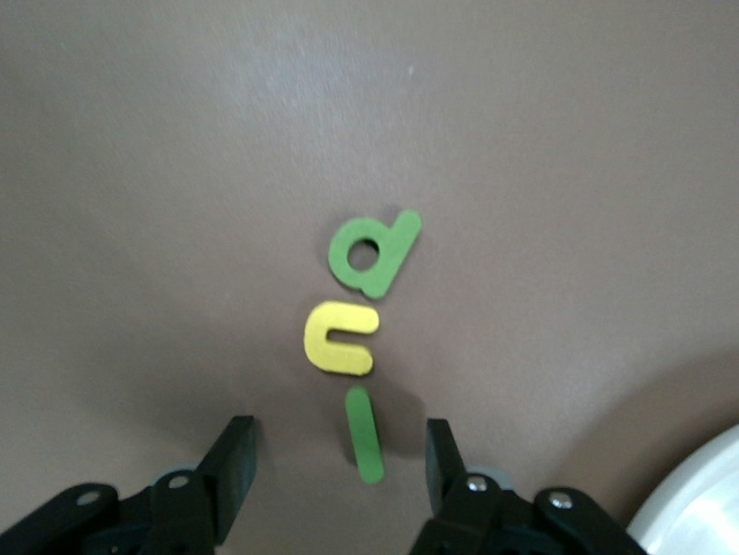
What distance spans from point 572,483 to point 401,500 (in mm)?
63

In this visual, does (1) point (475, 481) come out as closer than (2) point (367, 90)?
Yes

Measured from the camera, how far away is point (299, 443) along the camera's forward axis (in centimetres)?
15.8

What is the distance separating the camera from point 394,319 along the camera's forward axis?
0.522ft

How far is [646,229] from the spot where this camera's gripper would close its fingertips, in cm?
13.7

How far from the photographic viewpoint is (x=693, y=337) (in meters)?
0.165

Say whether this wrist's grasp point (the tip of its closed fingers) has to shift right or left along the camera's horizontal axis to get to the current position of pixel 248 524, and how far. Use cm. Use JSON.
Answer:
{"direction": "left", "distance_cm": 3.3}

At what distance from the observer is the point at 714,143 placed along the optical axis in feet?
0.543

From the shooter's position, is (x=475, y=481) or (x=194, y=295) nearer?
(x=475, y=481)

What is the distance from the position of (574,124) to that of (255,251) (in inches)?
4.87

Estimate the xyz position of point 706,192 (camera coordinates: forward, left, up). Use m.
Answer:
(0.165, -0.125, 0.032)

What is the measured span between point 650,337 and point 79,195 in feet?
0.690

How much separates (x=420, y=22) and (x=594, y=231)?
0.098 metres

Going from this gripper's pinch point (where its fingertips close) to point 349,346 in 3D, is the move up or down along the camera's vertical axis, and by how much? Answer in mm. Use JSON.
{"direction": "up", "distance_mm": 37}

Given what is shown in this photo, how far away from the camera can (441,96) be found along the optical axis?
6.25 inches

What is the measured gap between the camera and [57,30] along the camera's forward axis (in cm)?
15.0

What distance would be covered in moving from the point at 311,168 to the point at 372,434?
9.4 cm

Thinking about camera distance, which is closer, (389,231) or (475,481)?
(475,481)

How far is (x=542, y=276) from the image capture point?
162mm

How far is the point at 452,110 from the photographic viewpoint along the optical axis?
0.159 metres

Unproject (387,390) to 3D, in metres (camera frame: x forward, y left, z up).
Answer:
(0.159, -0.005, -0.039)

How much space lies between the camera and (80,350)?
153 millimetres

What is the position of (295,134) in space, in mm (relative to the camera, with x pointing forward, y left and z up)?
(156, 27, 50)

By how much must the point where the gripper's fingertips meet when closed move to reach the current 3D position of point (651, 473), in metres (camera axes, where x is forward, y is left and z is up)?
(0.000, -0.114, -0.012)

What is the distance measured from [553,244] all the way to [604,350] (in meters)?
0.044
